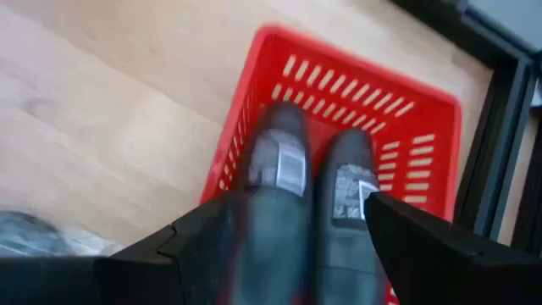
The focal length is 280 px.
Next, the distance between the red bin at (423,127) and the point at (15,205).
218 millimeters

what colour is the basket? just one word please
red

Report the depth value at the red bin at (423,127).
152 millimeters

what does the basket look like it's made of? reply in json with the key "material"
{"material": "plastic"}

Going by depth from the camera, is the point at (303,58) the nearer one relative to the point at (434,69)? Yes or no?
yes

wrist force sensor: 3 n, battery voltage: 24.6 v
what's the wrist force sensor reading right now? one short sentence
the wrist force sensor reads 3 n.

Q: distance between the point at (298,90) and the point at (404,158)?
73 millimeters

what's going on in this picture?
a plastic basket with slotted sides sits on a pale surface, holding two long dark items with white labels, with dark gripper parts in front.

